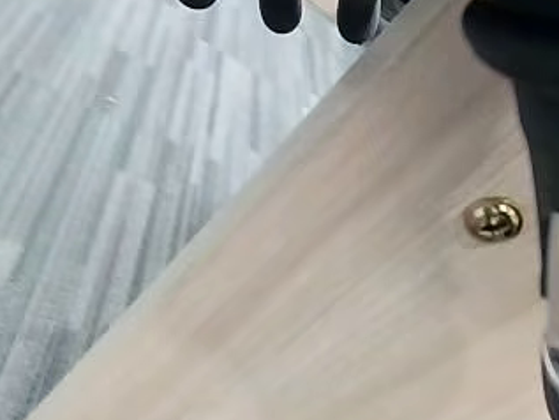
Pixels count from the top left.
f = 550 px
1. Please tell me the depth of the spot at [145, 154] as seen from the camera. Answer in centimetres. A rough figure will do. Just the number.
105
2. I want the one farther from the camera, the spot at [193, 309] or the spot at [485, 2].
spot at [193, 309]
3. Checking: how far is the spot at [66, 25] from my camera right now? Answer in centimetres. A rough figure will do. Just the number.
113
